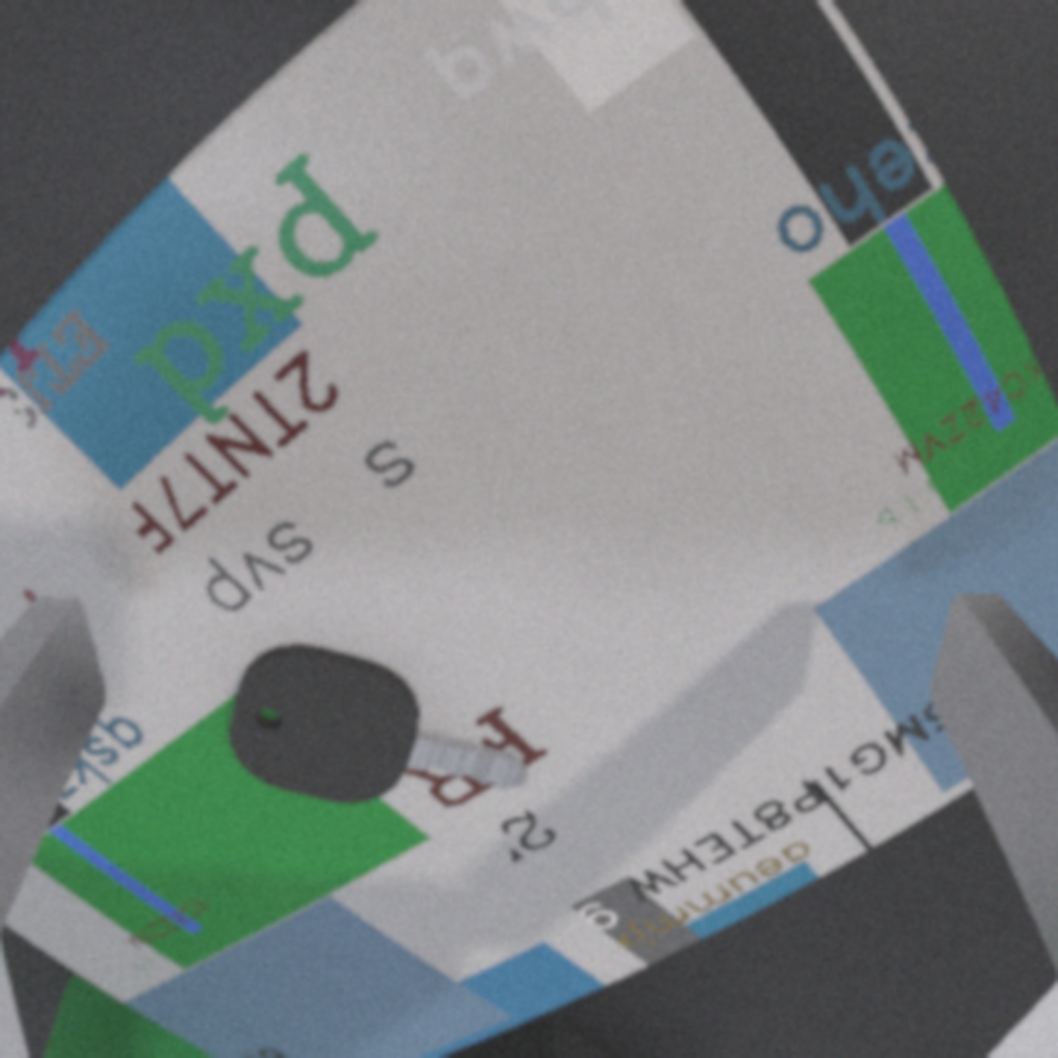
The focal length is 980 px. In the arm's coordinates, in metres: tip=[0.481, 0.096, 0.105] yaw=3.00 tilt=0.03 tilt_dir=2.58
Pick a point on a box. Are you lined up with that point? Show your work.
Box: pixel (498, 483)
Spot straight below the gripper: (513, 556)
Gap right in the image ≈ -0.002 m
Gap up in the image ≈ 0.011 m
Image right, in the arm's axes = (cos(yaw), sin(yaw)) = (cos(3.00), sin(3.00)) = (-0.990, 0.141)
Image up, in the arm's axes = (-sin(yaw), cos(yaw)) = (-0.141, -0.990)
Move = gap right * image right + gap up * image up = -0.002 * (-0.990, 0.141) + 0.011 * (-0.141, -0.990) = (0.000, -0.011) m
Target = tip + move = (0.481, 0.096) + (0.000, -0.011) = (0.481, 0.085) m
Length of the move = sqrt(0.000^2 + (-0.011)^2) = 0.011 m
Lined up (within 0.02 m)? 0.011 < 0.02, so yes
